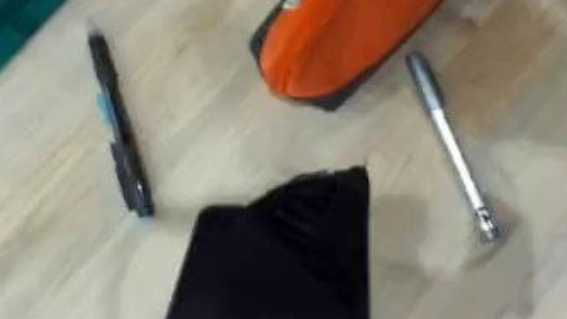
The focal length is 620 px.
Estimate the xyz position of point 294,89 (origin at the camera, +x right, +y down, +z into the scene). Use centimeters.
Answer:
(0.7, -4.4, 38.9)

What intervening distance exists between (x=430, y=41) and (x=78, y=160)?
0.25 meters

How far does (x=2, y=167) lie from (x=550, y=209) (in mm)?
368

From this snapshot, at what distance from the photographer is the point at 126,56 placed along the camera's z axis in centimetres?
43.9

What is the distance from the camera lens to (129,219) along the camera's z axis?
1.386ft

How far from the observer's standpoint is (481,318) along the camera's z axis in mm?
406

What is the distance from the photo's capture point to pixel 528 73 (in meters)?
0.43

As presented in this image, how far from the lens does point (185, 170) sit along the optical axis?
0.43 m

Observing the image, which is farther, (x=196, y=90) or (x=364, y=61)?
(x=196, y=90)

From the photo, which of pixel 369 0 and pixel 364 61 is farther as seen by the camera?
pixel 364 61

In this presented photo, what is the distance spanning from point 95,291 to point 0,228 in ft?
0.24

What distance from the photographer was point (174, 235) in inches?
16.54

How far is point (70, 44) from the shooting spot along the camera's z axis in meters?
0.44

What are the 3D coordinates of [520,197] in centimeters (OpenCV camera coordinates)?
(16.6, 2.7, 41.7)

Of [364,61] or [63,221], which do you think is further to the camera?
[63,221]

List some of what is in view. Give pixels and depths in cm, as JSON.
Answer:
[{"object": "black pen", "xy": [123, 123], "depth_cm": 42.9}, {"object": "silver pen", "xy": [452, 148], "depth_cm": 41.7}]

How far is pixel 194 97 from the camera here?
1.424ft
